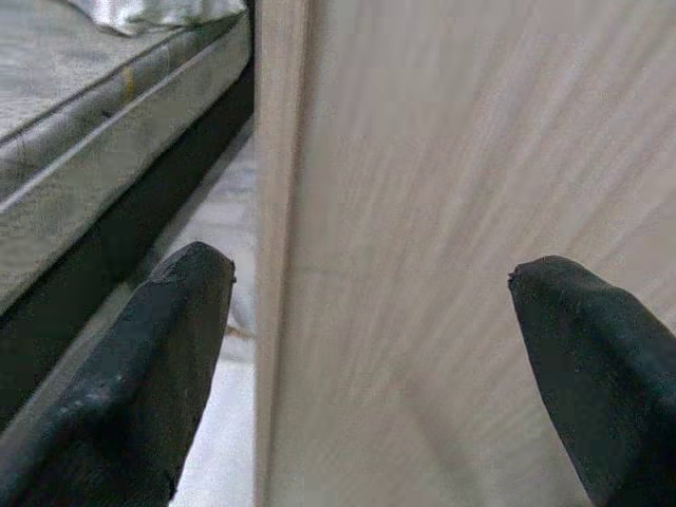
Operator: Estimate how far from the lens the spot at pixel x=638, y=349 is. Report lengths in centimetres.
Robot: 6.4 centimetres
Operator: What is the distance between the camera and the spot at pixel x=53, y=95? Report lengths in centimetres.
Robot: 73.7 centimetres
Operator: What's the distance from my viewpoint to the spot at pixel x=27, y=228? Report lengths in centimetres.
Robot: 66.2 centimetres
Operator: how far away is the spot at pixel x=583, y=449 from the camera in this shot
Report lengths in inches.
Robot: 2.9 inches
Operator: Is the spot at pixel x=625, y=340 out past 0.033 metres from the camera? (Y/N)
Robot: Y
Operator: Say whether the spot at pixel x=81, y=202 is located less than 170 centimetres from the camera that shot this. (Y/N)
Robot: Y
